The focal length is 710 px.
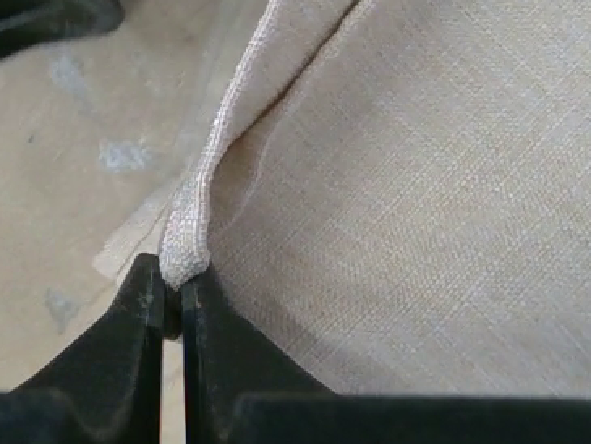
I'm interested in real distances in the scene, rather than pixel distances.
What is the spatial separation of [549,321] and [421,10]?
0.277ft

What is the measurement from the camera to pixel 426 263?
0.625ft

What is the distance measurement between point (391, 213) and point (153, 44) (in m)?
0.099

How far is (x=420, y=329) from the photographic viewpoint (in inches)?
7.67

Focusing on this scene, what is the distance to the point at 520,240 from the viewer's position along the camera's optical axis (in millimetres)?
187

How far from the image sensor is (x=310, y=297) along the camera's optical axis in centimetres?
19.5

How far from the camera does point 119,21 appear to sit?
21.6cm

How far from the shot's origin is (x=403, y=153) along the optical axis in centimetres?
18.7

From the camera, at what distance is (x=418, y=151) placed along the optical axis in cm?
18.7

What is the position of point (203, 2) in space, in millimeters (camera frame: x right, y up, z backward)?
(-29, 70, -219)

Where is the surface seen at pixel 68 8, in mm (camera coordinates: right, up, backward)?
(-64, 60, -189)

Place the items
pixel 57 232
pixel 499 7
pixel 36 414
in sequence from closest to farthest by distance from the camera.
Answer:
pixel 36 414 → pixel 499 7 → pixel 57 232

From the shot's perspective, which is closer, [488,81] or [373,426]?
[373,426]

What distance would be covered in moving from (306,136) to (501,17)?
0.181ft

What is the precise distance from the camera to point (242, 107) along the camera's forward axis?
17.5 cm

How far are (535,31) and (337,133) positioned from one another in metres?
0.053

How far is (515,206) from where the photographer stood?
18.6cm

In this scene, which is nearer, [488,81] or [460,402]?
[460,402]

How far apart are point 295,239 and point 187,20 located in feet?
0.273

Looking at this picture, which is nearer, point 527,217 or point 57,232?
point 527,217

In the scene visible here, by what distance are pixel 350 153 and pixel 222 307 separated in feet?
0.286

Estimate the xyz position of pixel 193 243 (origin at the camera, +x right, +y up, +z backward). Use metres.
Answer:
(-0.020, -0.004, -0.138)

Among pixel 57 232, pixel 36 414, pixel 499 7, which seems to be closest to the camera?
pixel 36 414
